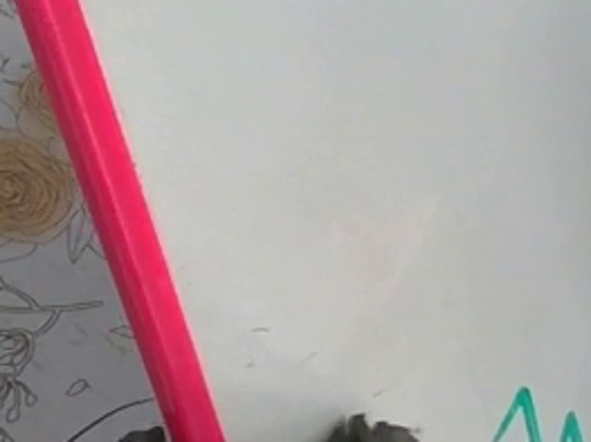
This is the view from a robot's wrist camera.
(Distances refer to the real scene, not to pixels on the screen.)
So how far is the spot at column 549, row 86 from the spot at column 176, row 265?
It comes to 3 in.
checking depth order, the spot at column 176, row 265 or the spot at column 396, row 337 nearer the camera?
The spot at column 176, row 265 is nearer.
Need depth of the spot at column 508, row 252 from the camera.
7 in from the camera.
